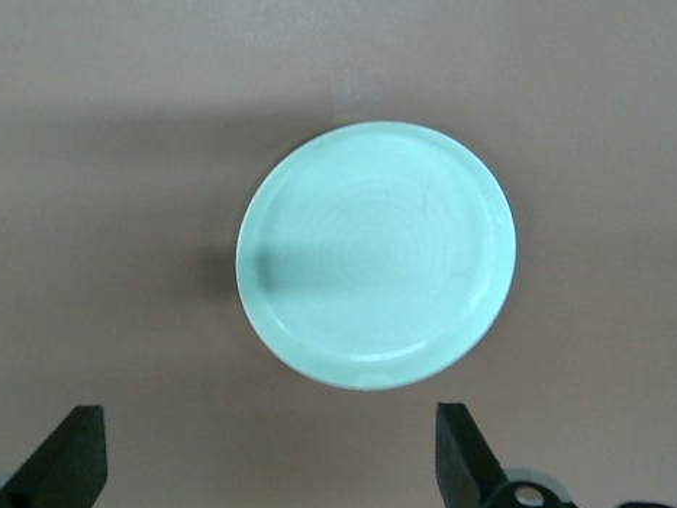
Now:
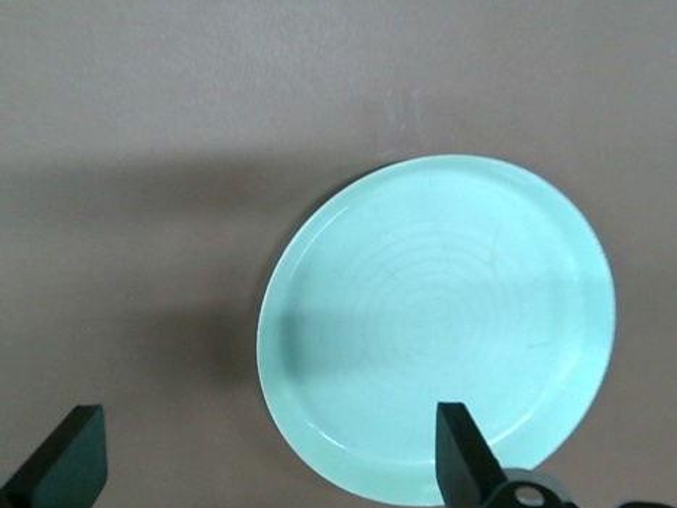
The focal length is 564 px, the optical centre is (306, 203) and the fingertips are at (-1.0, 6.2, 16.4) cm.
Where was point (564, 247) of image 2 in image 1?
[481, 198]
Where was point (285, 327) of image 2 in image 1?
[259, 249]
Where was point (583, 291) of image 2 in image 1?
[494, 232]
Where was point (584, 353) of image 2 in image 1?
[492, 282]
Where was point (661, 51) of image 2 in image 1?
[569, 46]
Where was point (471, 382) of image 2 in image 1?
[404, 299]
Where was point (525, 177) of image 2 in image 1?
[452, 144]
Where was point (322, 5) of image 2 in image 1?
out of view
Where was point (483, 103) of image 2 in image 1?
[422, 82]
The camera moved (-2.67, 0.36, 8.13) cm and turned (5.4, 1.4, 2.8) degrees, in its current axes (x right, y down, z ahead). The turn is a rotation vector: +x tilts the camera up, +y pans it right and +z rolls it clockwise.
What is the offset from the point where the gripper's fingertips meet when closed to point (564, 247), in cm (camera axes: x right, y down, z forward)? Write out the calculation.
Match in image 1: (481, 198)
Lens distortion: small
With the camera's turn undone = (481, 198) rotated by (-5.4, -1.4, -2.8) degrees = (467, 243)
Shift in x = 467 − 564 = -97 px
Pixels from centre = 467 − 306 = 161 px
Depth = (focal length × move right − pixels from centre × move ahead) ÷ shift = (564 × (-2.67) − 161 × 8.13) ÷ (-97) = (-1505.88 − 1308.93) ÷ (-97) = -2814.81 ÷ (-97) = 29.0 cm
Right of the camera = (x − centre x) × depth ÷ focal length = (564 − 306) × 29.0 ÷ 564 = 13.3 cm
Down from the camera = (y − centre y) × depth ÷ focal length = (247 − 203) × 29.0 ÷ 564 = 2.3 cm
From the fingertips = (right, down, depth) − fingertips = (13.3, 2.3, 29.0) − (-1.0, 6.2, 16.4) = (14.3, -3.9, 12.6) cm
Between the fingers? no
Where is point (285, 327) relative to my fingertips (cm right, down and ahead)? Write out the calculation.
Match in image 1: (259, 249)
Lens distortion: small
With the camera's turn undone = (259, 249) rotated by (-5.4, -1.4, -2.8) degrees = (248, 306)
Shift in x = 248 − 285 = -37 px
Pixels from centre = 248 − 306 = -58 px
Depth = (focal length × move right − pixels from centre × move ahead) ÷ shift = (564 × (-2.67) − (-58) × 8.13) ÷ (-37) = (-1505.88 − (-471.54)) ÷ (-37) = -1034.34 ÷ (-37) = 28.0 cm
Right of the camera = (x − centre x) × depth ÷ focal length = (285 − 306) × 28.0 ÷ 564 = -1.0 cm
Down from the camera = (y − centre y) × depth ÷ focal length = (327 − 203) × 28.0 ÷ 564 = 6.2 cm
From the fingertips = (right, down, depth) − fingertips = (-1.0, 6.2, 28.0) − (-1.0, 6.2, 16.4) = (0.0, 0.0, 11.6) cm
Between the fingers? no
